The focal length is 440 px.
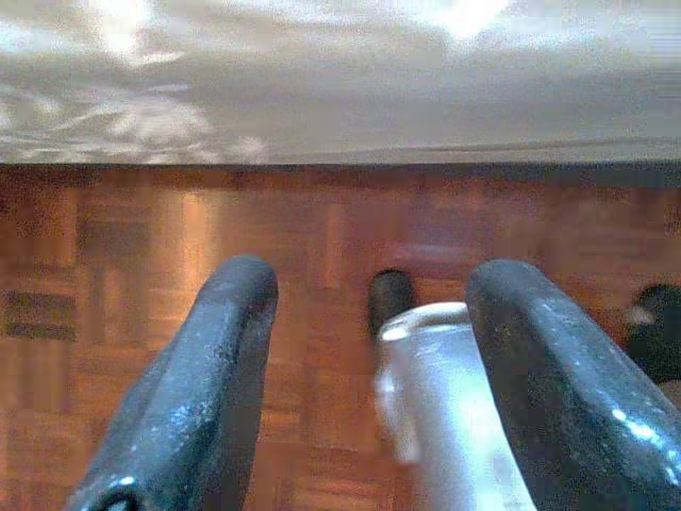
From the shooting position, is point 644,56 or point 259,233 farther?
point 259,233

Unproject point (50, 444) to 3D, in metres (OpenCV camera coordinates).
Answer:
(-0.513, 0.336, 0.742)

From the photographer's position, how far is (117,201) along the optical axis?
2.206 feet

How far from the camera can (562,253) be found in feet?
2.08

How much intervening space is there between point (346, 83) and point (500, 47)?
0.09 meters

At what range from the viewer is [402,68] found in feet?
0.81

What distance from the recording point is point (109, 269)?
2.267ft

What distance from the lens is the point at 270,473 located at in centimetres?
70.0

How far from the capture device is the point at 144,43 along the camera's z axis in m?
0.25

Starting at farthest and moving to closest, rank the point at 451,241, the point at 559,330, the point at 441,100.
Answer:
the point at 451,241, the point at 441,100, the point at 559,330

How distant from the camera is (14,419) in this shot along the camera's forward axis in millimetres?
738

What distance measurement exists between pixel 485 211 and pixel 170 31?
505 millimetres

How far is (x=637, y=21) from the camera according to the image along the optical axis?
20.5 cm

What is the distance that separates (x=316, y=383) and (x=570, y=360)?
64.4 cm

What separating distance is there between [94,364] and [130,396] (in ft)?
2.56

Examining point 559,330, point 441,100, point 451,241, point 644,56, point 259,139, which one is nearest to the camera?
point 559,330

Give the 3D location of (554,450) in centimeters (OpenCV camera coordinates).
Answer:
(3.3, 3.0, 6.5)

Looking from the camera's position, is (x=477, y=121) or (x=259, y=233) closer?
(x=477, y=121)

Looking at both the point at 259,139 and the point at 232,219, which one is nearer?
the point at 259,139

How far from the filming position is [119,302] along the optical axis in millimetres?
698

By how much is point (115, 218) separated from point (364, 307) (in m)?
0.42

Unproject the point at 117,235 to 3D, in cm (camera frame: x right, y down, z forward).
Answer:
(-36.2, -2.8, 68.2)

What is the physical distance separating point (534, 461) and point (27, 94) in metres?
0.39
